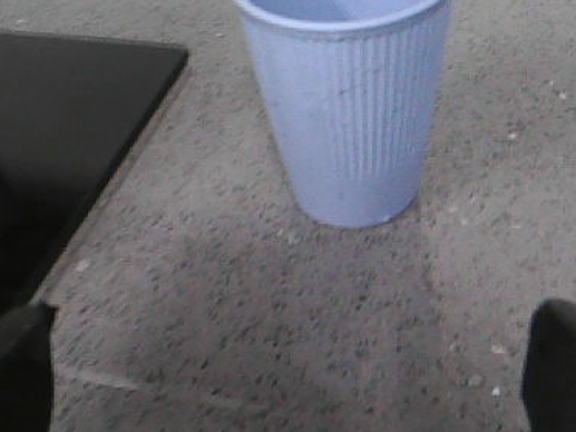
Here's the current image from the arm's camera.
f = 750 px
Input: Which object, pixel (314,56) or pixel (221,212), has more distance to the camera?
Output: pixel (221,212)
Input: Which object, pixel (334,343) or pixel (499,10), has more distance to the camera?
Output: pixel (499,10)
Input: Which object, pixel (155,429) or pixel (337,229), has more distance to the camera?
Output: pixel (337,229)
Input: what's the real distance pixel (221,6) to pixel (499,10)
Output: 16.7cm
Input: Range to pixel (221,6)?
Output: 46.2cm
